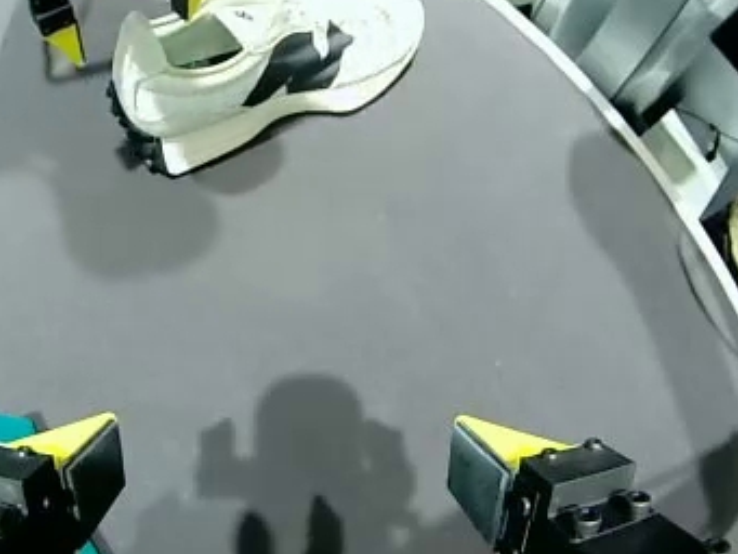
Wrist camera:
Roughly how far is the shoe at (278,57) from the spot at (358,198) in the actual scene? Straight line: 0.122 m.
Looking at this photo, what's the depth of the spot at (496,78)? Its depth is about 0.437 m.
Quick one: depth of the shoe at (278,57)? About 0.286 m from the camera.
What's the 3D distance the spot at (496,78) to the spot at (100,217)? 0.399 m or so.
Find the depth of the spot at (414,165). Around 0.371 m.
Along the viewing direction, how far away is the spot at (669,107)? The depth is 0.846 m.
